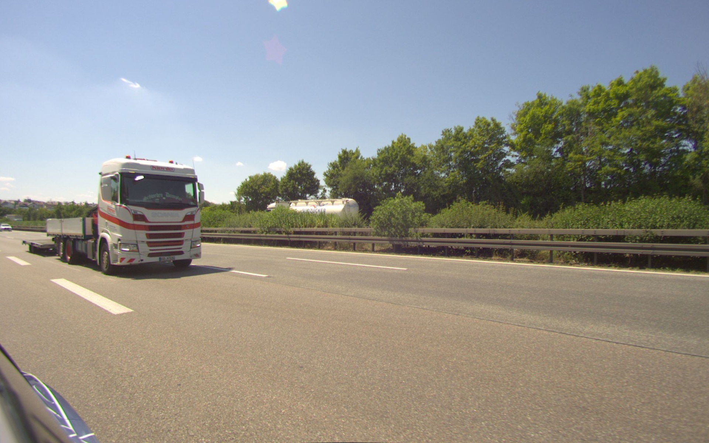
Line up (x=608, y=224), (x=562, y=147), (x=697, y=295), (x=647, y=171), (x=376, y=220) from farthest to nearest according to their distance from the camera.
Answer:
(x=562, y=147)
(x=647, y=171)
(x=376, y=220)
(x=608, y=224)
(x=697, y=295)

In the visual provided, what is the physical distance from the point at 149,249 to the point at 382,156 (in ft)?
121

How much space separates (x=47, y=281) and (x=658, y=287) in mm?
15078

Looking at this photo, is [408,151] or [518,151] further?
[408,151]

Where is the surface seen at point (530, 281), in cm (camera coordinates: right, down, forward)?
(438, 144, 889)

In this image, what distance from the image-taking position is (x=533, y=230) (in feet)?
42.8

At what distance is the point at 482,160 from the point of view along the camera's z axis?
128 ft

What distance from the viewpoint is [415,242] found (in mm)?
16122

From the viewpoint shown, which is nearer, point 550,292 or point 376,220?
point 550,292

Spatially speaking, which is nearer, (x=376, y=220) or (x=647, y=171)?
(x=376, y=220)

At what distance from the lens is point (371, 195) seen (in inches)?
1926

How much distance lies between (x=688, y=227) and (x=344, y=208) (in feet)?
87.8

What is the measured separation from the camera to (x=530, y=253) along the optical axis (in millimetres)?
13864

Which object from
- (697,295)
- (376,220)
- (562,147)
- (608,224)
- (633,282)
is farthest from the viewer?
(562,147)

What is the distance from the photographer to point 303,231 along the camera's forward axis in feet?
70.7

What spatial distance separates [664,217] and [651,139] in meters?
23.9

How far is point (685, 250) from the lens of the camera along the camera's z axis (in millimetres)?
10218

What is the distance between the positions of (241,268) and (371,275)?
185 inches

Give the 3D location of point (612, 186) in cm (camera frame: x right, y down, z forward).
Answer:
(2559, -315, 3572)

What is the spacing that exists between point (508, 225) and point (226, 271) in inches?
418

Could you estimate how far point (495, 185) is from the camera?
38567 mm

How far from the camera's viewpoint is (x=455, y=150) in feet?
133

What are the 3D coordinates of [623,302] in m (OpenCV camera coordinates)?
(4.82, 1.41, 6.46)
